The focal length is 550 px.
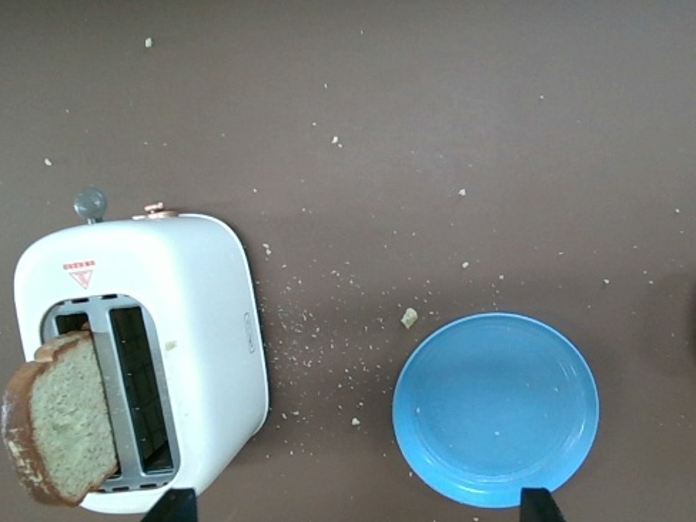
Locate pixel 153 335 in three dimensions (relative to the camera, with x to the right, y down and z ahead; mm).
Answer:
(-139, 54, 406)

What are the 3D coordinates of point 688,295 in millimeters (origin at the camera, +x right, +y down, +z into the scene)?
(327, 33, 501)

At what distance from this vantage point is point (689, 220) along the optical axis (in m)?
0.495

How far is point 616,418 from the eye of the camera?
0.522m

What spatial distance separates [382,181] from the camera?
20.97 inches

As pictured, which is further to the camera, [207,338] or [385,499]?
[385,499]

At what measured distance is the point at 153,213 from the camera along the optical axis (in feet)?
1.856

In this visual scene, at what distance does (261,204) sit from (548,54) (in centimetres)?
30.3

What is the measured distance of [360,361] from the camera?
0.553 m

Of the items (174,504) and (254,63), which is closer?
(174,504)

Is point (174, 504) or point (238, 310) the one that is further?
point (238, 310)

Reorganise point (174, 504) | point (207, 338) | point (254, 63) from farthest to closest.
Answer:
1. point (254, 63)
2. point (207, 338)
3. point (174, 504)

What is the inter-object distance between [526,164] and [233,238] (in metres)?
0.285

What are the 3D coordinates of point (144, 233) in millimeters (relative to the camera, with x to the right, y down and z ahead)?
(-144, -19, 409)

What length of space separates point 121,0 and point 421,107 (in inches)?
11.81

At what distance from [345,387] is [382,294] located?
0.103 metres

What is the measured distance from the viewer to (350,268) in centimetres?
54.5

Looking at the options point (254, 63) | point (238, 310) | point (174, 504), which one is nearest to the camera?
point (174, 504)

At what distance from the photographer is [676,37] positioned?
0.483m

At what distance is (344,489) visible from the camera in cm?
57.0

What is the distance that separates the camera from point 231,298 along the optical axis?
0.493 m

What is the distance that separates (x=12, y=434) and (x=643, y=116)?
1.814 ft

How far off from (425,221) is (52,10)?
0.408 m
